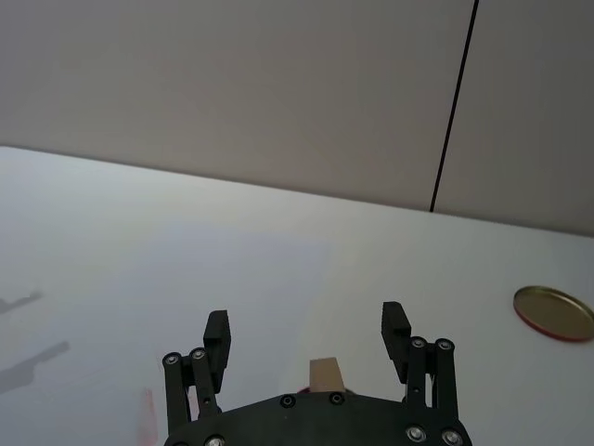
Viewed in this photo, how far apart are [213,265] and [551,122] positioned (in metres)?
0.400

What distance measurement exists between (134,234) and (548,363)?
430 mm

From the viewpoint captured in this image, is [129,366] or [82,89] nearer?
[129,366]

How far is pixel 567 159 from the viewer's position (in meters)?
0.411

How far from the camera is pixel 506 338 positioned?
0.312m

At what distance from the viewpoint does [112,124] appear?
57.2 centimetres

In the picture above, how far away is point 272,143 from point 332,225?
147mm

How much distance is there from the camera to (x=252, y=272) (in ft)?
1.244

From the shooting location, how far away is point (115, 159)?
60.6 centimetres

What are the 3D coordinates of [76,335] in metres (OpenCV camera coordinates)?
(-0.181, 0.093, 0.300)

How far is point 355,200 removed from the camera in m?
0.518

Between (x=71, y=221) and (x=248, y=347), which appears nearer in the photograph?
(x=248, y=347)

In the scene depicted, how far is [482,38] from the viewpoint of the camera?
37.8cm

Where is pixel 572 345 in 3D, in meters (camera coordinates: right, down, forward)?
(0.236, 0.104, 0.308)

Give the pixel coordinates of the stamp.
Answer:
(326, 374)

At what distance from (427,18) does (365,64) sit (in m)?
0.078

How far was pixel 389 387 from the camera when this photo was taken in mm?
272

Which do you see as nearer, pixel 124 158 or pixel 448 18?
pixel 448 18
